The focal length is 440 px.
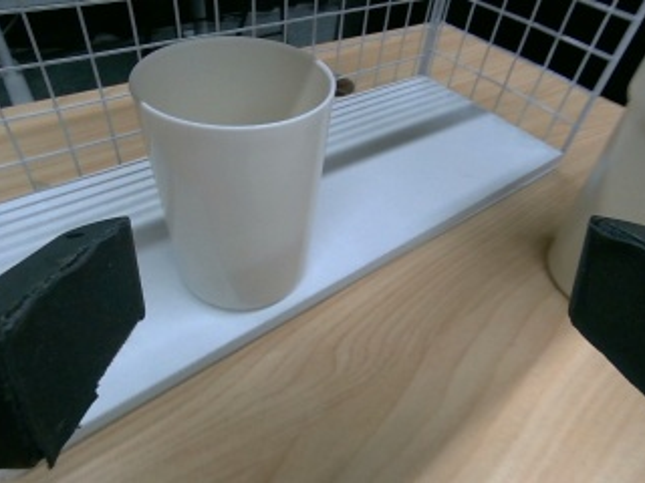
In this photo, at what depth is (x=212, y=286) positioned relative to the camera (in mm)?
194

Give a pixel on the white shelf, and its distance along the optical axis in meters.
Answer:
[422, 168], 0.308 meters

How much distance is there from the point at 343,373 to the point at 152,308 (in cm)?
9.6

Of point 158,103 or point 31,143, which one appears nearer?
point 158,103

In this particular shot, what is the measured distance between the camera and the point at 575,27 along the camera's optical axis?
2.235 ft

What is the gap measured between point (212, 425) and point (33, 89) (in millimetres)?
1836

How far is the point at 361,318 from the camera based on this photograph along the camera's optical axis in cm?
23.1

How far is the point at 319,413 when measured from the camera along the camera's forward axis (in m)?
0.19

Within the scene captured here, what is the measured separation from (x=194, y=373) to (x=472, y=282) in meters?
0.16

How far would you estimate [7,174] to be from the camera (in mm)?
282

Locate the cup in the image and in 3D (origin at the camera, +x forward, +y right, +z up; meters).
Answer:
[236, 168], at (0.144, -0.028, 0.024)

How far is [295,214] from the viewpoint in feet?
0.57

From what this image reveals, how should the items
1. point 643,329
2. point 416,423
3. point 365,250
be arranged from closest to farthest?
point 643,329 < point 416,423 < point 365,250

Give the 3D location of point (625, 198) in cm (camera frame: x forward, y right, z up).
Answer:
(20.4, 14.3, 2.0)

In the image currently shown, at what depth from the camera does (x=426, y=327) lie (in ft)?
0.76

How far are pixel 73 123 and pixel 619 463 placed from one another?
397mm

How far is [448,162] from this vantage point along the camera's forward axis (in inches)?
12.48

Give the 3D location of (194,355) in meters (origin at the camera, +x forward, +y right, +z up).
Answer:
(0.192, -0.056, -0.050)

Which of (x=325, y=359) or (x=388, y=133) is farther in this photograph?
(x=388, y=133)
